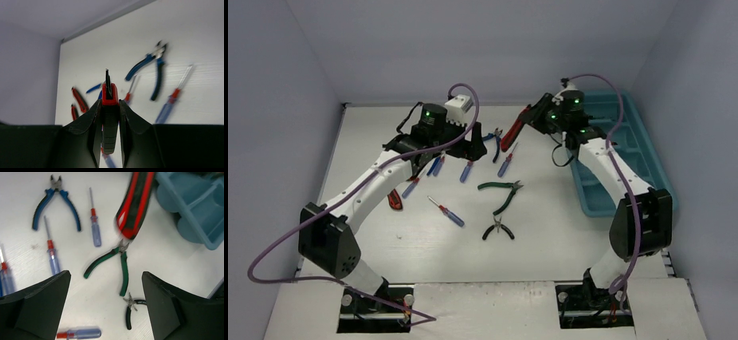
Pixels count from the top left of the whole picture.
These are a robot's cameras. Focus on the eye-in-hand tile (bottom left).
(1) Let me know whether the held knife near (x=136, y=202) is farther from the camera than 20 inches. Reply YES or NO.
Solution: NO
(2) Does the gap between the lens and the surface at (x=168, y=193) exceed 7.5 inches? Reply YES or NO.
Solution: YES
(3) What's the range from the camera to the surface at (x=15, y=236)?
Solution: approx. 12.3 inches
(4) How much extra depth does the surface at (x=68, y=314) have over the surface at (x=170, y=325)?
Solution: approx. 9.7 inches
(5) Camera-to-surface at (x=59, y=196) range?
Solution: approx. 14.1 inches
